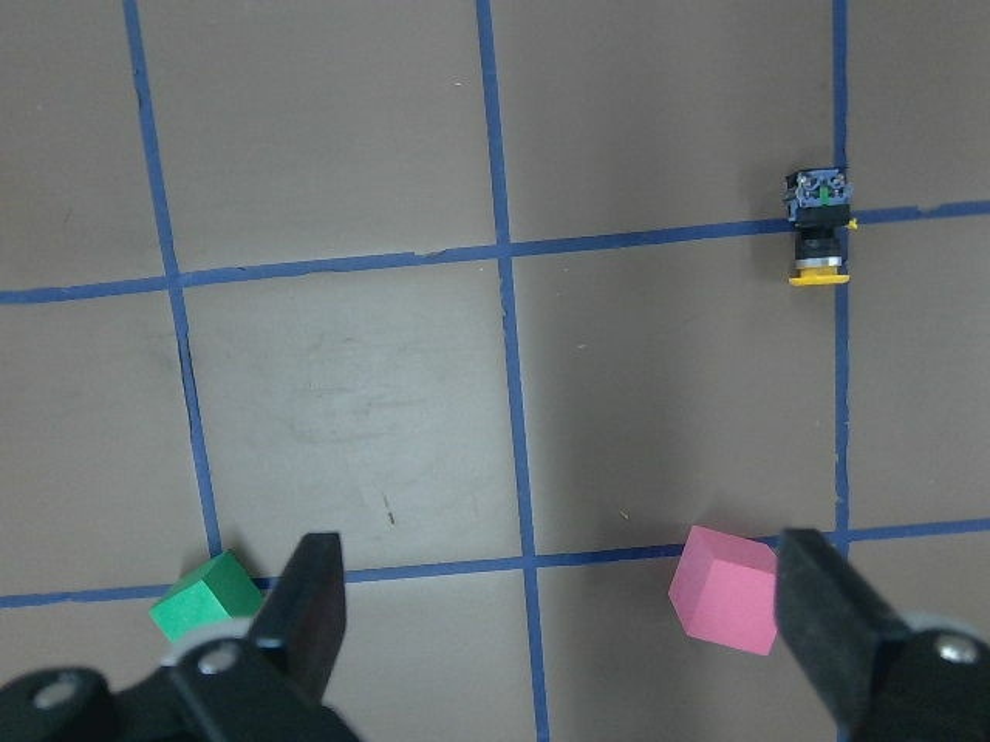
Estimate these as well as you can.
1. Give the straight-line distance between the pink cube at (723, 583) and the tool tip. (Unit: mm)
372
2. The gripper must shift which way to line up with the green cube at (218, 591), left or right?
left
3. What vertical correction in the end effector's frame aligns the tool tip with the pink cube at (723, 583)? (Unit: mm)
down: 172
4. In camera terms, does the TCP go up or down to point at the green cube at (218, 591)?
down
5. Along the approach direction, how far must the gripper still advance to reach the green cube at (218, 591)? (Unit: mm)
322
